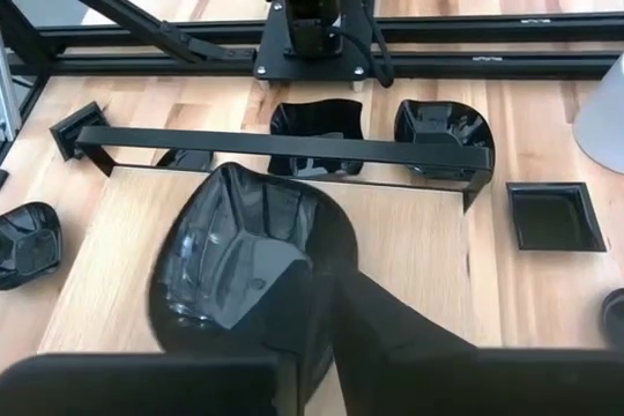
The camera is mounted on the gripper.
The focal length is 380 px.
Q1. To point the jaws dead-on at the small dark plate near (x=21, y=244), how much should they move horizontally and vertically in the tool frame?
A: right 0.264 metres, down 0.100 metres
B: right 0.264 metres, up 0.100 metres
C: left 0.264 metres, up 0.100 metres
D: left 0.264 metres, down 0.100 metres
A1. D

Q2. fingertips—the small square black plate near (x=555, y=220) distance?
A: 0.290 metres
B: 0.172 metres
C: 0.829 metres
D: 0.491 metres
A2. A

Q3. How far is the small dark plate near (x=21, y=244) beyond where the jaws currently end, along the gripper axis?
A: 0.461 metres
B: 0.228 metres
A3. B

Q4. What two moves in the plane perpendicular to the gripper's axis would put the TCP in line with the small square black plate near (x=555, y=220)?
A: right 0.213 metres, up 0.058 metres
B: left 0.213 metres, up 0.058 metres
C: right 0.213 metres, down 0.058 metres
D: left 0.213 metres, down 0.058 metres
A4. C

